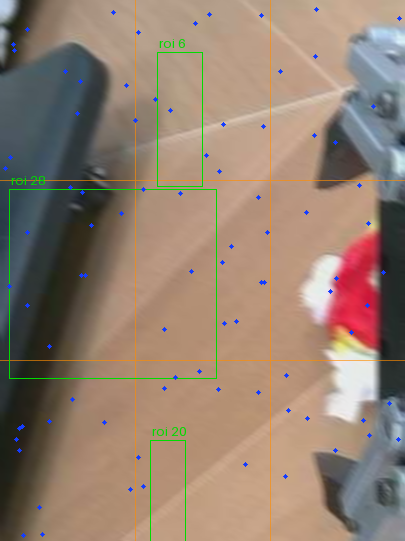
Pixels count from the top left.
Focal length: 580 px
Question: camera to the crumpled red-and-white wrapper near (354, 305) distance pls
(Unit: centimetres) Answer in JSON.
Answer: {"answer_cm": 24.4}

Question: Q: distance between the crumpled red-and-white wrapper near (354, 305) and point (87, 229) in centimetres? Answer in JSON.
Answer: {"answer_cm": 30.4}

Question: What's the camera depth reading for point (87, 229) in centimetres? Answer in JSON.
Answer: {"answer_cm": 49.8}

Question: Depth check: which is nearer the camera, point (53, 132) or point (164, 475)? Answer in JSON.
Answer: {"answer": "point (164, 475)"}

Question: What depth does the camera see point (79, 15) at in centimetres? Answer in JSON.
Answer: {"answer_cm": 67.9}

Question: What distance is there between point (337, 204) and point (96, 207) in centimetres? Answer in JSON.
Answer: {"answer_cm": 23.8}

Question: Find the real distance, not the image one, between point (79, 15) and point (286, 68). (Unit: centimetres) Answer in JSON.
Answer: {"answer_cm": 36.7}

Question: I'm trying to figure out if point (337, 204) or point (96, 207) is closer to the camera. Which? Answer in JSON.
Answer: {"answer": "point (337, 204)"}

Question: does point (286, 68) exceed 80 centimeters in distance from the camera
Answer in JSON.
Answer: {"answer": false}

